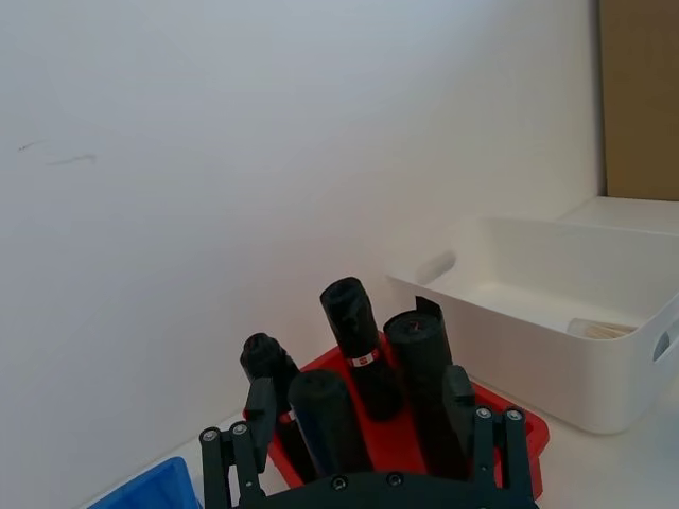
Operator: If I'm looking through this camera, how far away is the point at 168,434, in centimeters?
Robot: 49.9
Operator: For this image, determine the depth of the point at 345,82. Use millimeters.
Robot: 534
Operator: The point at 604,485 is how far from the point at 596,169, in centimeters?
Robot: 69.3
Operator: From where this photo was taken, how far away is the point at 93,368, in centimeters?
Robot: 44.4
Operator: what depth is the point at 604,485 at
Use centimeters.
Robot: 32.4
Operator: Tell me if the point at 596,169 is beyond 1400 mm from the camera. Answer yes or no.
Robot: no
